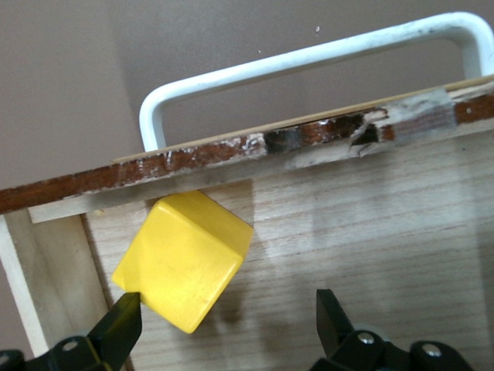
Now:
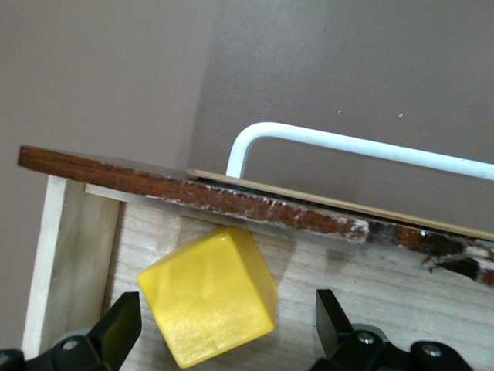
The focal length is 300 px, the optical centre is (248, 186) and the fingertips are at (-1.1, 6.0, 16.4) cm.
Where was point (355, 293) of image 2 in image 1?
[321, 208]
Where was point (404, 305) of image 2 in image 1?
[369, 199]
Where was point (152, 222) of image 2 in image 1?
[117, 226]
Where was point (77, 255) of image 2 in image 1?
[55, 281]
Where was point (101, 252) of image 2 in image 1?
[83, 270]
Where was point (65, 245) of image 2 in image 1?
[36, 276]
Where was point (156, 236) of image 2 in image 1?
[126, 236]
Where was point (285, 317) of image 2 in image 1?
[270, 256]
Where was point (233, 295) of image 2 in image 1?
[192, 250]
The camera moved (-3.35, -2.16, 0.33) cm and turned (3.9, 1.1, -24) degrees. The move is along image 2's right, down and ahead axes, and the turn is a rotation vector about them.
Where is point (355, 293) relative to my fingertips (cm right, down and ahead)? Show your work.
Same point in image 1: (321, 208)
Lens distortion: small
Without the rotation = (321, 208) rotated by (-3.9, -1.1, 24) degrees = (296, 255)
Parallax in x = 296 − 355 = -59 px
Pixels from centre = 296 − 248 = 48 px
Depth = (focal length × move right − pixels from centre × move ahead) / parallax = (300 × (-3.35) − 48 × 0.33) / (-59) = (-1005 − 15.84) / (-59) = -1020.84 / (-59) = 17.3 cm
Right of the camera = (x − centre x) × depth / focal length = (355 − 248) × 17.3 / 300 = 6.2 cm
Down from the camera = (y − centre y) × depth / focal length = (293 − 186) × 17.3 / 300 = 6.2 cm
Offset = (right, down, depth) − fingertips = (6.2, 6.2, 17.3) − (-1.1, 6.0, 16.4) = (7.3, 0.2, 0.9) cm
Between the fingers? no
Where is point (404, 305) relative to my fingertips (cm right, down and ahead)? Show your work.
Same point in image 1: (369, 199)
Lens distortion: small
Without the rotation = (369, 199) rotated by (-3.9, -1.1, 24) degrees = (344, 266)
Parallax in x = 344 − 404 = -60 px
Pixels from centre = 344 − 248 = 96 px
Depth = (focal length × move right − pixels from centre × move ahead) / parallax = (300 × (-3.35) − 96 × 0.33) / (-60) = (-1005 − 31.68) / (-60) = -1036.68 / (-60) = 17.3 cm
Right of the camera ≈ 9.2 cm
Down from the camera ≈ 6.9 cm
Offset = (right, down, depth) − fingertips = (9.2, 6.9, 17.3) − (-1.1, 6.0, 16.4) = (10.3, 0.9, 0.9) cm
Between the fingers? no
